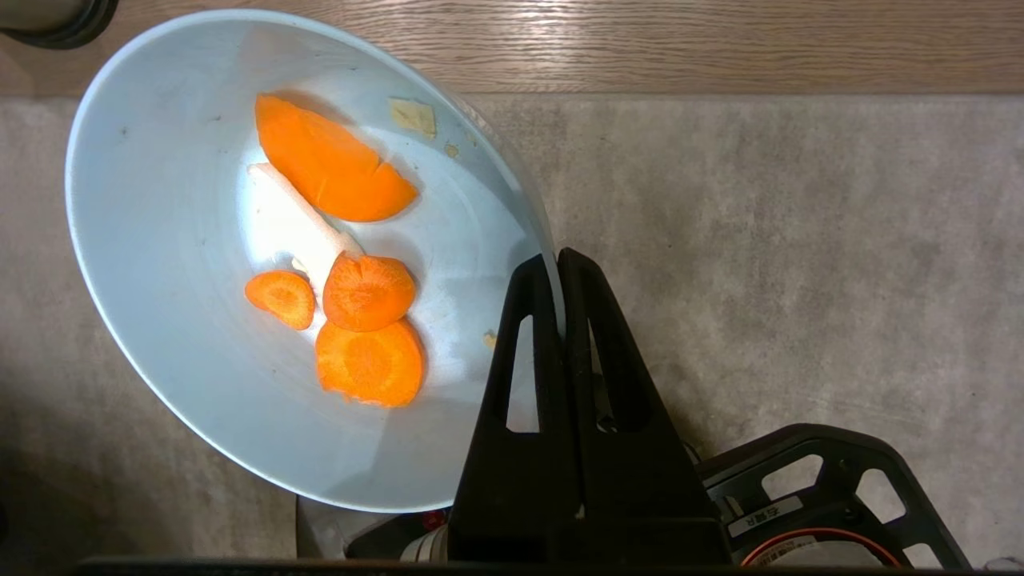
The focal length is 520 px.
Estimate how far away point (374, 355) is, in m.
0.146
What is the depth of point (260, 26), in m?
0.101
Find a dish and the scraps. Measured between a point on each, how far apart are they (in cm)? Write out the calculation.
Dish: pixel (201, 201), depth ≈ 13.9 cm
Scraps: pixel (353, 280), depth ≈ 14.0 cm
Gap in the image plane ≈ 4.6 cm
Depth gap = 14.0 - 13.9 = 0.1 cm
Total distance = √(gap in the image plane² + depth gap²) = √(4.6² + 0.1²) = 4.6 cm
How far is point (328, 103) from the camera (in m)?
0.127
